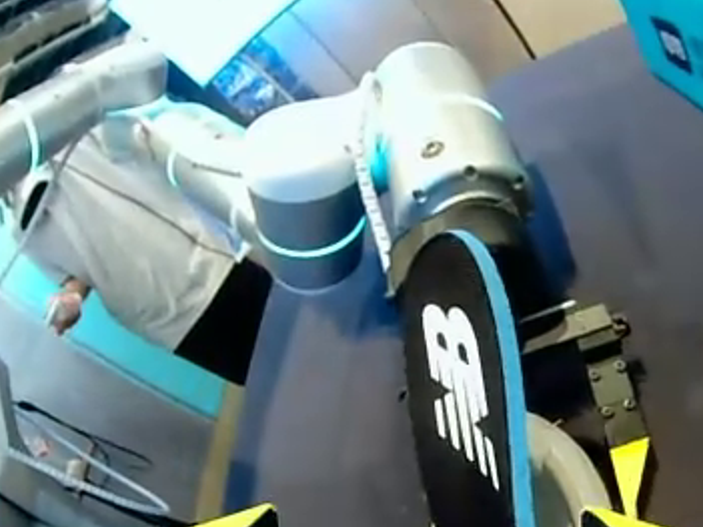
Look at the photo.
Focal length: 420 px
Q1. Can you tell how far the spot at pixel <249, 111> is from the camera?
[A] 204.8 cm
[B] 108.5 cm
A1. A

Q2. Can you tell how far the spot at pixel <411, 505> is from the camera?
[A] 25.9 cm
[B] 14.2 cm
A2. A

Q3. Can you tell how far the spot at pixel <215, 195> is from the camera?
[A] 89.5 cm
[B] 42.3 cm
A3. B

Q4. Can you tell how far the spot at pixel <207, 445> is from the camera?
[A] 133.6 cm
[B] 47.3 cm
[C] 224.5 cm
[D] 79.5 cm
A4. C

Q5. Can you tell how far the spot at pixel <119, 97> is from the camera?
[A] 47.2 cm
[B] 27.8 cm
A5. A

Q6. Can you tell how far the spot at pixel <529, 5> is from the camera?
[A] 140.8 cm
[B] 77.2 cm
A6. A

Q7. What's the distance to the spot at pixel <701, 469> from the camera position?
[A] 4.1 cm
[B] 7.6 cm
[C] 14.1 cm
[D] 2.2 cm
A7. C

